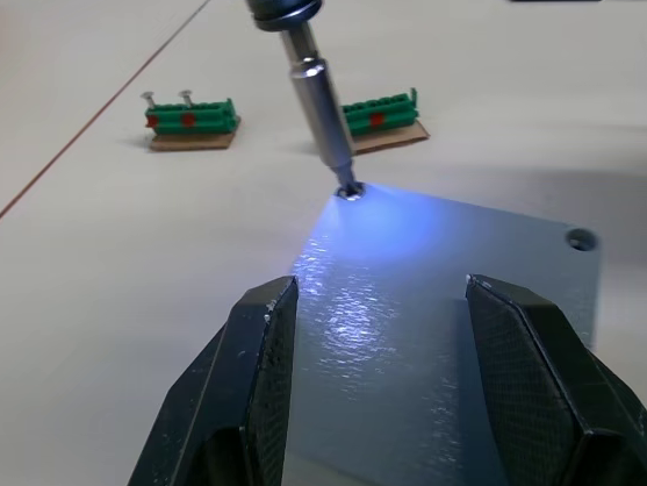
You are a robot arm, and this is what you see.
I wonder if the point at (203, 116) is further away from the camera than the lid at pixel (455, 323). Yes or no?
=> yes
